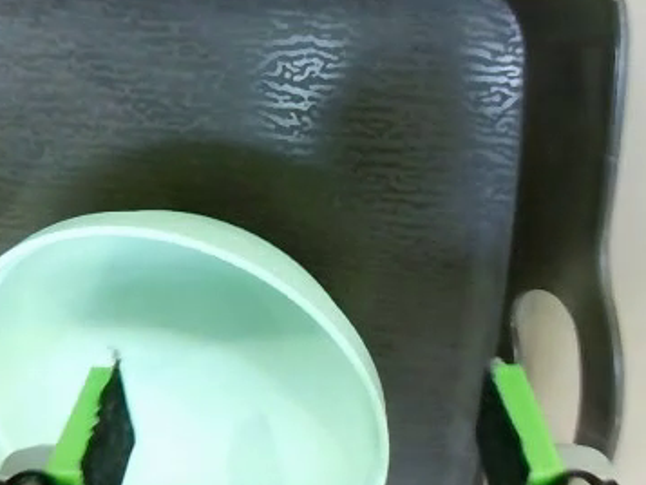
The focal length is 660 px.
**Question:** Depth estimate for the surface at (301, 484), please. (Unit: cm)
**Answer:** I'd estimate 18.1 cm.

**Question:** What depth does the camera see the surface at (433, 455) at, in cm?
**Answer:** Its depth is about 21.3 cm.

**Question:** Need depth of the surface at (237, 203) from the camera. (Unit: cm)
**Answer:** 18.3 cm.

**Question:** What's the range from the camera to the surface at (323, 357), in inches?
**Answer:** I'd say 6.9 in.

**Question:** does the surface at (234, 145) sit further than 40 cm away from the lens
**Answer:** No

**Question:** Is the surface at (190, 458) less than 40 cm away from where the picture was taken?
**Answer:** Yes

